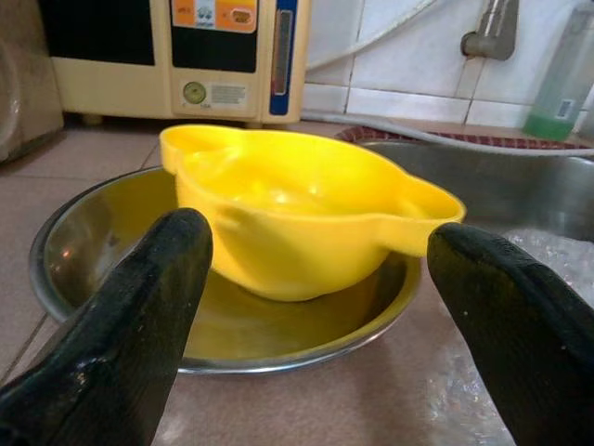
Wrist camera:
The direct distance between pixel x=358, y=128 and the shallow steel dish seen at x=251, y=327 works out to 36.3 cm.
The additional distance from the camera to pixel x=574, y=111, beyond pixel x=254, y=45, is 20.0 cm.
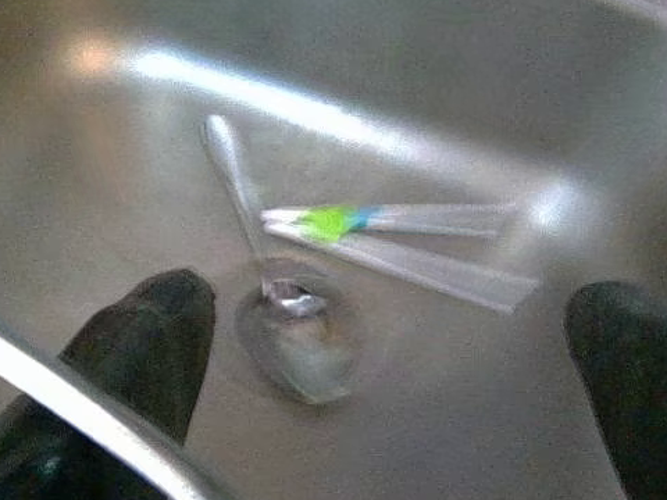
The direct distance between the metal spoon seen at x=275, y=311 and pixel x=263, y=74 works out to 14.3 cm.
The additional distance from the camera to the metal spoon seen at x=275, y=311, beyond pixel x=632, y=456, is 21.2 cm.
